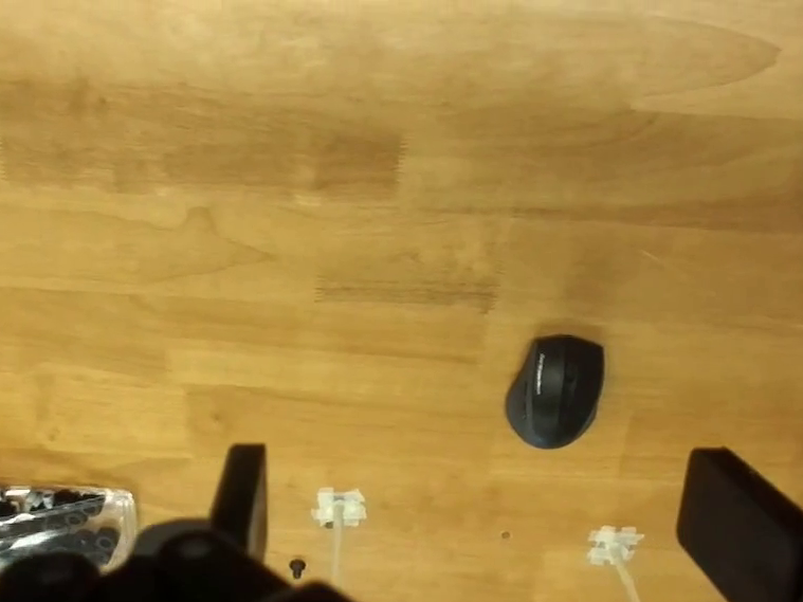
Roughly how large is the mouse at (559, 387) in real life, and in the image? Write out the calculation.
Actual span ≈ 9.3 cm
Opposite edges: (532, 444), (583, 338)
Apparent span = √((583 − 532)² + (444 − 338)²) = 118 px
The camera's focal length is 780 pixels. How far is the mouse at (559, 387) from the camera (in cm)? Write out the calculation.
Depth = focal length × actual span ÷ apparent span = 780 × 9.3 ÷ 118 = 61.5 cm
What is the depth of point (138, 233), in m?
0.56
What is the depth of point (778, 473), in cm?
65.5
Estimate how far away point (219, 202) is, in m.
0.54
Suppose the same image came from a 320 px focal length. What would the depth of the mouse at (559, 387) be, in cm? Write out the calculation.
Depth = focal length × actual span ÷ apparent span = 320 × 9.3 ÷ 118 = 25.2 cm
